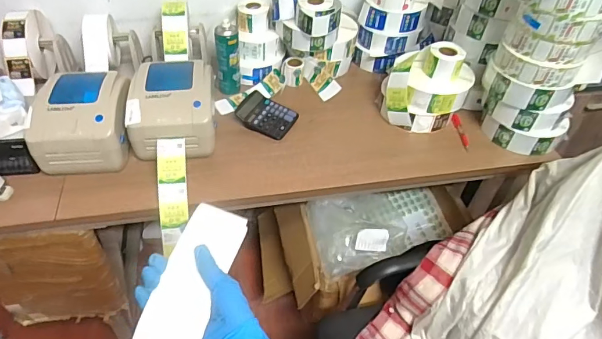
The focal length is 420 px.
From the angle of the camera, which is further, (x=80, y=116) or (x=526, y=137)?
(x=526, y=137)

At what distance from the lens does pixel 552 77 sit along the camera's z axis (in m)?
1.000

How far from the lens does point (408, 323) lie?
109.2 centimetres

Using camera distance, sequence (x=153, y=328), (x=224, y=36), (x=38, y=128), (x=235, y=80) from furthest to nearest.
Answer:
(x=235, y=80) > (x=224, y=36) > (x=38, y=128) > (x=153, y=328)

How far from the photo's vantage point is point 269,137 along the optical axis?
1119mm

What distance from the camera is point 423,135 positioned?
1.161 m

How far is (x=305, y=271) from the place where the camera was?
125.3 centimetres

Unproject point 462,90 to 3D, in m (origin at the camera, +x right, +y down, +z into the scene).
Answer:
(0.402, -0.202, 1.112)

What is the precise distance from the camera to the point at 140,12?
124.6 cm

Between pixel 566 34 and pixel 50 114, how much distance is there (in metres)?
1.115

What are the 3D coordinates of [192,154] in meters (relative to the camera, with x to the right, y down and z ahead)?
(-0.262, -0.035, 0.991)

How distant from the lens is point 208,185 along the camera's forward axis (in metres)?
1.004

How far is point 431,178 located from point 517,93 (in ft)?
0.909

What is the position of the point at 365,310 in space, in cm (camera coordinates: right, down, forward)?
(15.9, 35.9, 113.0)

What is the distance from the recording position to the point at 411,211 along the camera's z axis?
4.785 ft

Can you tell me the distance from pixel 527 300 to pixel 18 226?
1.114 meters

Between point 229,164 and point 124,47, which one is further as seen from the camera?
point 124,47

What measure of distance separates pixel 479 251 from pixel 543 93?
0.387 meters

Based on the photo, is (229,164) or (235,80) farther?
(235,80)

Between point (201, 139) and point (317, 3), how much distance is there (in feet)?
1.626

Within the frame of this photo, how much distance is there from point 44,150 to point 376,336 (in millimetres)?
897

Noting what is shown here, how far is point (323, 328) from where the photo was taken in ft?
3.574

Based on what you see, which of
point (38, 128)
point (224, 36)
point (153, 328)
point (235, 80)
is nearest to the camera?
point (153, 328)
